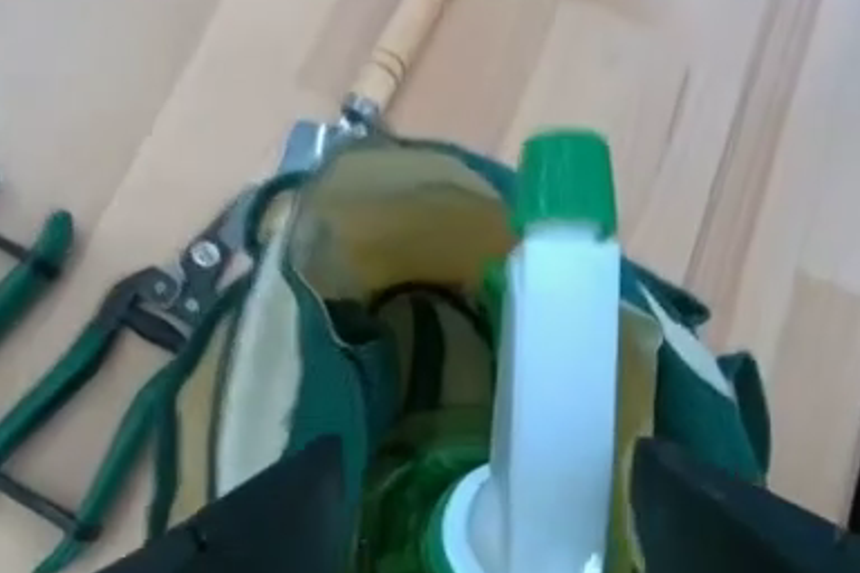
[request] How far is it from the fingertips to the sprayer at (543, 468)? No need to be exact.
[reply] 1 centimetre
